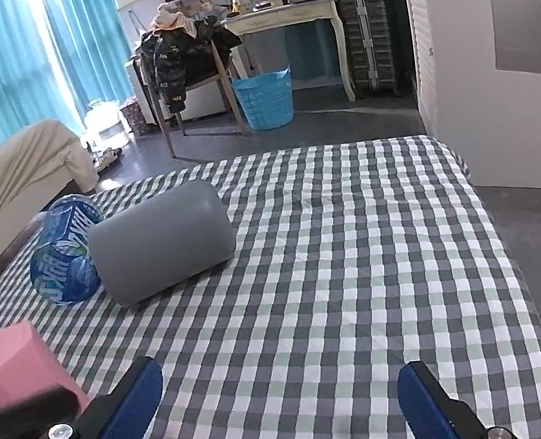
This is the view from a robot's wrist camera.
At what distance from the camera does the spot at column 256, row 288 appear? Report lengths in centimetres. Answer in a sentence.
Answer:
Seen from the camera, the spot at column 256, row 288 lies at a depth of 24.9 centimetres.
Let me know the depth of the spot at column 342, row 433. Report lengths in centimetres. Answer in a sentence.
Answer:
From the viewpoint of this photo, the spot at column 342, row 433 is 14.7 centimetres away.
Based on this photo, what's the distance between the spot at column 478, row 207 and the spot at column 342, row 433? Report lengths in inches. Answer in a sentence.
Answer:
The Euclidean distance from the spot at column 478, row 207 to the spot at column 342, row 433 measures 8.5 inches.
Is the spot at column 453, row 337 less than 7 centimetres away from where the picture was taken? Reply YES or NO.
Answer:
NO
